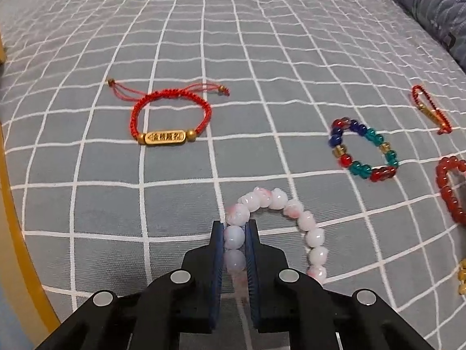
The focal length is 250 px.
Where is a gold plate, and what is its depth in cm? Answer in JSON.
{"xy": [177, 135], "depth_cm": 17.5}
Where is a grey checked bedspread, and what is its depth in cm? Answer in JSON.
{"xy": [308, 43], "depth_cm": 29.5}
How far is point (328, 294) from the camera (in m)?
0.066
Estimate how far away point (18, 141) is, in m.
0.161
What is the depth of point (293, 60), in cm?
26.3
